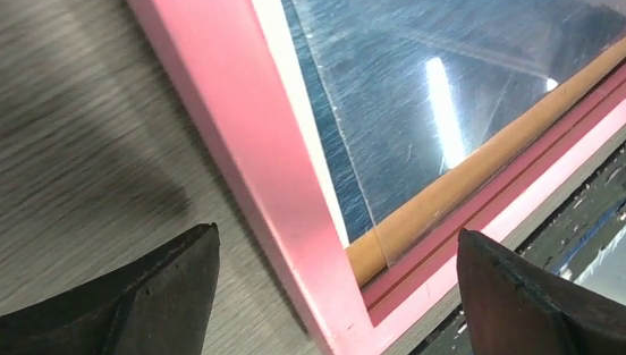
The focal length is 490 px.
Input: need distance the brown strip seen at (510, 154) to point (608, 51)
Output: 0.090m or so.
Input: Depth estimate for point (608, 51), please.
Output: Depth: 0.260m.
Input: From where the camera sits, does the brown strip seen at (510, 154) lie nearer than point (185, 0)? Return a boolean.
Output: False
Input: Estimate how far from the lens point (118, 261) is.
Output: Point (118, 261) sits about 0.148m away.
Input: how far is it point (589, 23) to point (41, 104)
Output: They're about 0.245m apart.
Input: Estimate the camera's range to point (41, 104).
Output: Approximately 0.118m.
